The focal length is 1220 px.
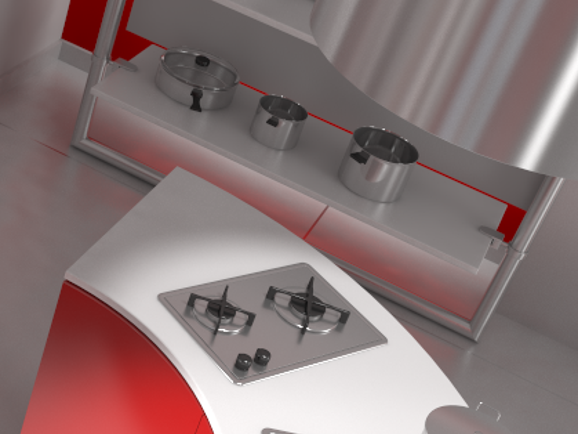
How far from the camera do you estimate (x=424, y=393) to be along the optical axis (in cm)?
266

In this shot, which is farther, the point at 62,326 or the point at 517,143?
the point at 62,326

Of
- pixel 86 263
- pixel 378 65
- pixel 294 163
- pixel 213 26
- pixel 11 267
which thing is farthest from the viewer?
pixel 213 26

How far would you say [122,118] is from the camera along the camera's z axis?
507 centimetres

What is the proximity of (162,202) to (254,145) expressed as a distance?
4.68 ft

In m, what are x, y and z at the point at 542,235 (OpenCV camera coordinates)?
(0.90, 0.07, 4.57)

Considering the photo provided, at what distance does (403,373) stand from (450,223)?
170cm

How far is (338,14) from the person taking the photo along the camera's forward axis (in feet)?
6.43

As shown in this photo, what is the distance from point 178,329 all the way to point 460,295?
2385mm

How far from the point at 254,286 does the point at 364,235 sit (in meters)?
2.18

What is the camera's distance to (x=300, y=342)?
2654 millimetres

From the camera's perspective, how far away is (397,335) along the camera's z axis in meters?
2.81

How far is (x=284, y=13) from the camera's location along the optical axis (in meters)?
4.07

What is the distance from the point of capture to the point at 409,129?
4636 millimetres

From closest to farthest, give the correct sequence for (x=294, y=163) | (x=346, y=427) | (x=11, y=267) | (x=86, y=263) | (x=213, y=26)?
(x=346, y=427) < (x=86, y=263) < (x=11, y=267) < (x=294, y=163) < (x=213, y=26)

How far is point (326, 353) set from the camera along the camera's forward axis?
265 cm

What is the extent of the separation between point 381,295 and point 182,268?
1919mm

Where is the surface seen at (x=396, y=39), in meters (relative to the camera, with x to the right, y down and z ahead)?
(0.16, -0.26, 1.86)

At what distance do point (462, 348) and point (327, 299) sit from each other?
176 centimetres

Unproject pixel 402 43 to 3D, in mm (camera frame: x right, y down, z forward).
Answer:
(165, -256, 1854)

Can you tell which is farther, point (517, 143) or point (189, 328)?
point (189, 328)

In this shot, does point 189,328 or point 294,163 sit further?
point 294,163

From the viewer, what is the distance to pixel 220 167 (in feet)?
16.4
